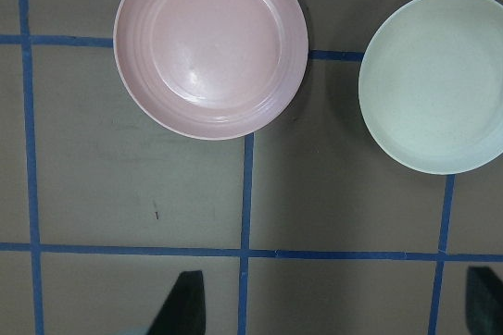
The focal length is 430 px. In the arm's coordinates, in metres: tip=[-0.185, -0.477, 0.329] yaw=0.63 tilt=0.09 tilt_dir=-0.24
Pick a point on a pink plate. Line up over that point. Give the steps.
Pink plate: at (210, 43)
Where the gripper would land: (293, 123)
Gap right in the image ≈ -0.090 m
Gap up in the image ≈ 0.092 m
Image right, in the arm's axes = (cos(yaw), sin(yaw)) = (cos(0.63), sin(0.63)) = (0.808, 0.589)
Image up, in the arm's axes = (-sin(yaw), cos(yaw)) = (-0.589, 0.808)
Move = gap right × image right + gap up × image up = -0.090 × (0.808, 0.589) + 0.092 × (-0.589, 0.808) = (-0.127, 0.021) m
Target = tip + move = (-0.185, -0.477) + (-0.127, 0.021) = (-0.312, -0.456) m
Distance to move = √((-0.127)² + 0.021²) = 0.129 m
Already lined up (within 0.02 m)? 0.129 ≥ 0.02, so no
